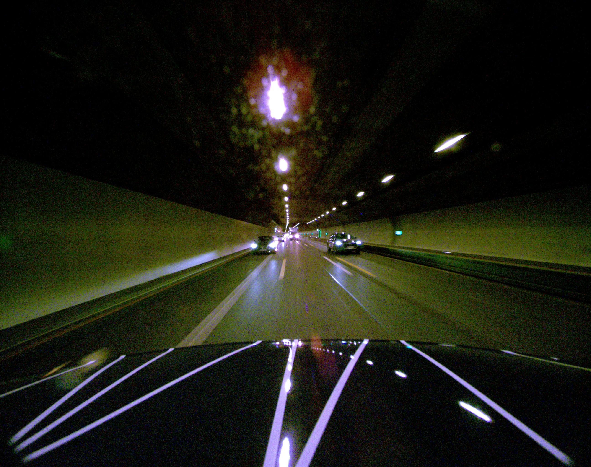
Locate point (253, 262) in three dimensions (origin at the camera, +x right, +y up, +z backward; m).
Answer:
(-2.64, -1.62, -12.77)

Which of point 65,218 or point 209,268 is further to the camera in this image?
point 209,268

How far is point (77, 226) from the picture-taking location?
5.00 metres

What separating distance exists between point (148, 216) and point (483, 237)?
639 inches

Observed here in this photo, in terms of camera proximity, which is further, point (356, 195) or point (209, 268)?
point (356, 195)

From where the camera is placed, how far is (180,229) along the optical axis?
9.63 m

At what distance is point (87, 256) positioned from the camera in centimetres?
518

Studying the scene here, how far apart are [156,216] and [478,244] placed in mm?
16145

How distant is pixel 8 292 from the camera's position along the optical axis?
12.0ft

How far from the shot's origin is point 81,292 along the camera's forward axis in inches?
189

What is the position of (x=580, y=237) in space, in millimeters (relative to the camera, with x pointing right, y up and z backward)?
(10474, -56, -7665)

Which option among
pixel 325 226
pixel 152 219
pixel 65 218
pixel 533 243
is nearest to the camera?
pixel 65 218

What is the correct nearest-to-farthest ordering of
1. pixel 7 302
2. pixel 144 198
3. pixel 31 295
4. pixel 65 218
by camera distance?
pixel 7 302, pixel 31 295, pixel 65 218, pixel 144 198

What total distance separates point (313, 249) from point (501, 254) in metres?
13.7

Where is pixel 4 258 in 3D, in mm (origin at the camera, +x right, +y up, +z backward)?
(-5194, -403, -3686)

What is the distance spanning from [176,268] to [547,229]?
15.6 meters

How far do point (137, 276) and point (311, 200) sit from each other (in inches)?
703

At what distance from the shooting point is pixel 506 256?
10.1 meters

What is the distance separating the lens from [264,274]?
8.72 meters

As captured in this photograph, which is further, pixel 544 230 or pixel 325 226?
pixel 325 226

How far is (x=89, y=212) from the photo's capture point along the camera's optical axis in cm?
523

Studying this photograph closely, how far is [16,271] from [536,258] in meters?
16.3

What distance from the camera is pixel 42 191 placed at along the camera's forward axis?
422cm
